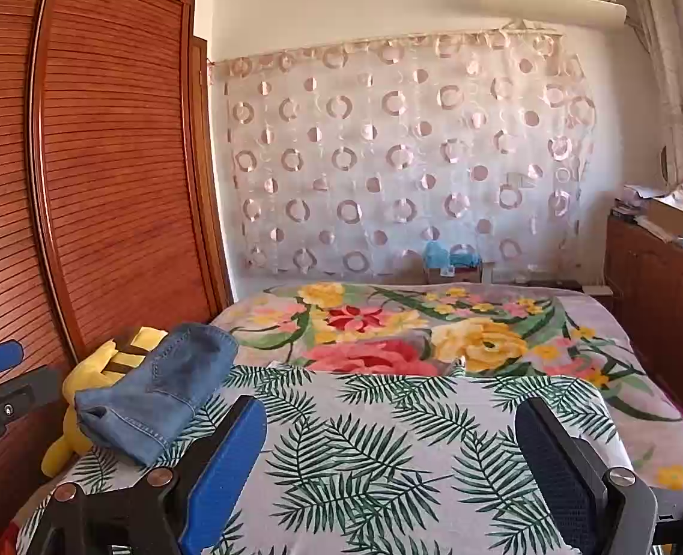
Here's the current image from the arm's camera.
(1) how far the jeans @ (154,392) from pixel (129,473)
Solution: 9.1 cm
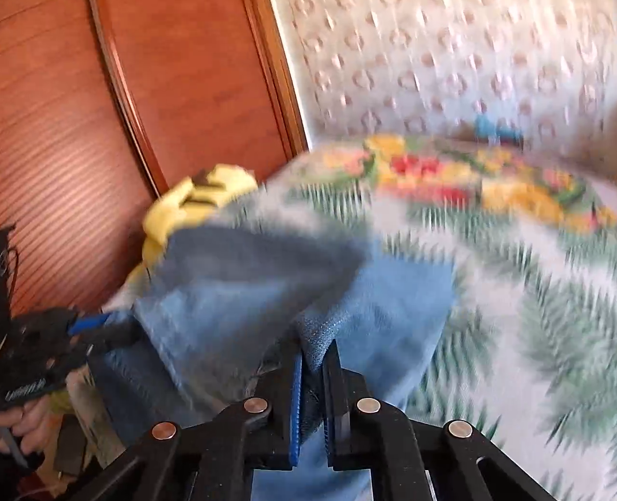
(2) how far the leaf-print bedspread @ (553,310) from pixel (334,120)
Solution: 214.6 cm
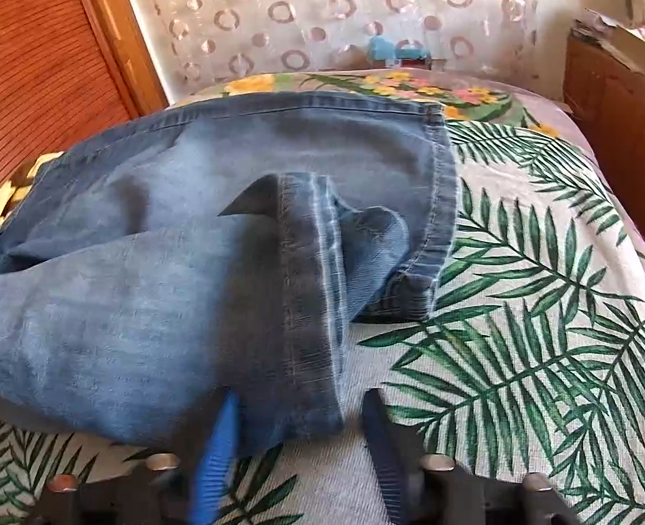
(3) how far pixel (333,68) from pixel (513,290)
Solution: 190.5 cm
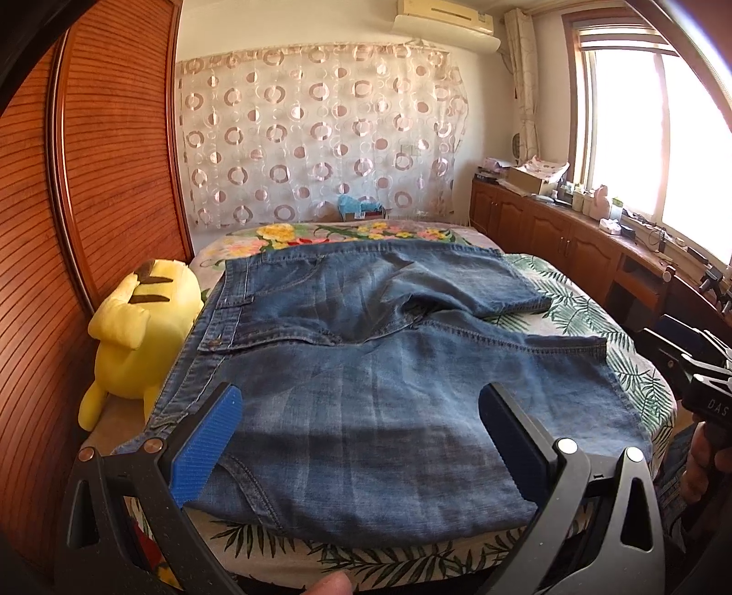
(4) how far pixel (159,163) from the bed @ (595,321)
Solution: 138.4 cm
